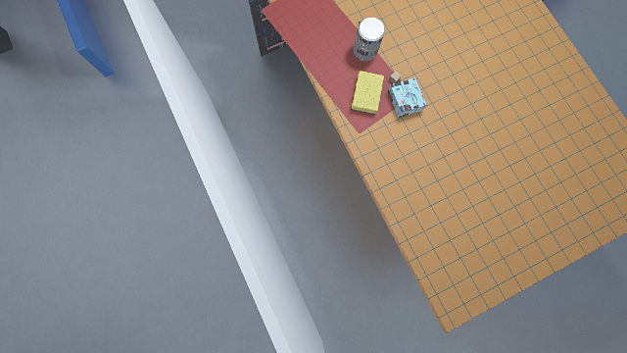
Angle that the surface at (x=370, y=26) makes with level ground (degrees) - 0°
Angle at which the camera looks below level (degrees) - 77°
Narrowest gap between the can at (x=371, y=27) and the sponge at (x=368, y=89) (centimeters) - 4.7 cm
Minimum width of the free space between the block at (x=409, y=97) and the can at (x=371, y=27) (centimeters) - 10.7 cm
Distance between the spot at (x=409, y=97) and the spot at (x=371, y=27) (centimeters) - 21.7 cm
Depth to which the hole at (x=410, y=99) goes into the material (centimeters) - 0.8 cm
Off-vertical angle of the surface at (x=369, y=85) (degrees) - 90°
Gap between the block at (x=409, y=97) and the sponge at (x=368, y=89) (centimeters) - 2.1 cm
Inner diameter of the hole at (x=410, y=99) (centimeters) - 3.8 cm
